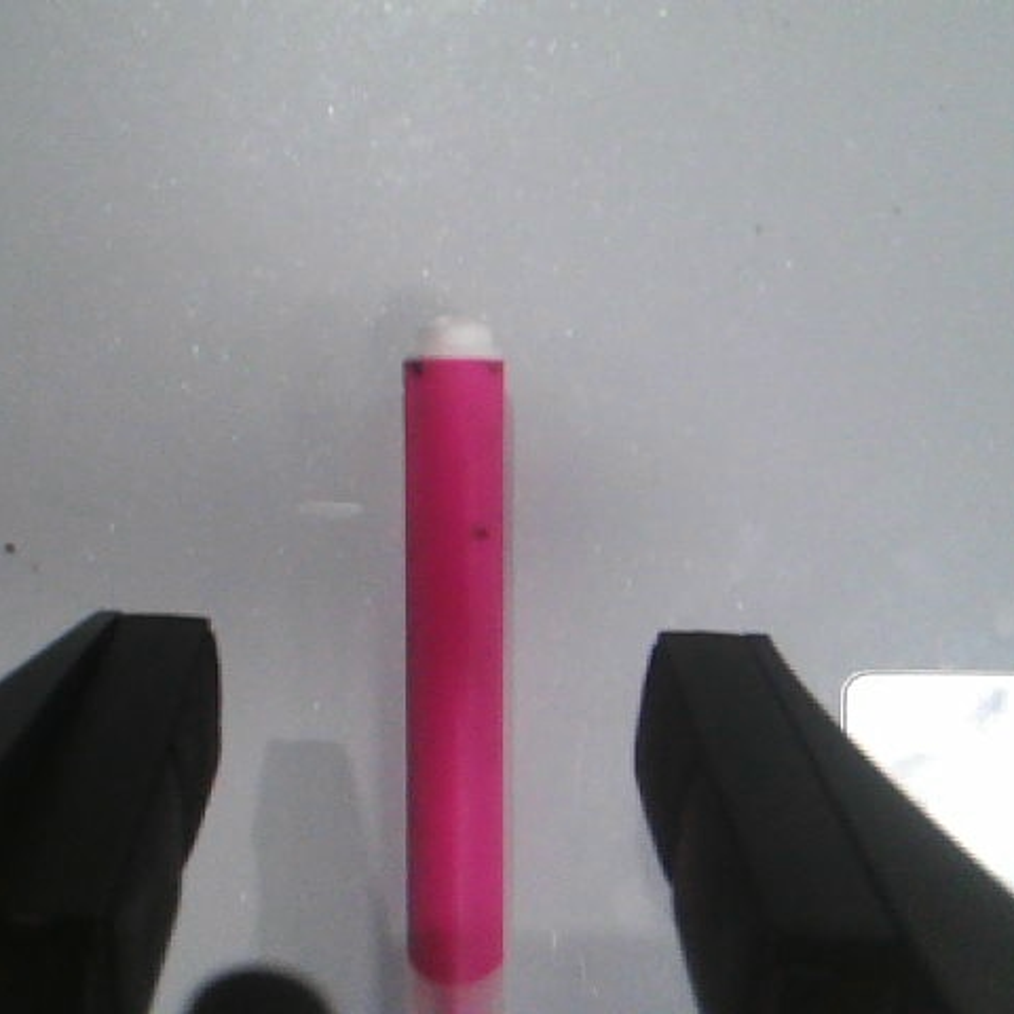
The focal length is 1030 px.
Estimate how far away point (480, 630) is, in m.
0.16
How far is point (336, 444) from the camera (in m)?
0.17
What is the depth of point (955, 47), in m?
0.16
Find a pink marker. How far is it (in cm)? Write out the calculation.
Position in the image: (457, 374)
Edge pixels: (408, 666), (501, 666)
Apparent size = 501 - 408 = 93 px
True size ≈ 1.5 cm
Distance from the camera = focal length * true size / apparent size = 1030 * 1.5 / 93 = 16.6 cm
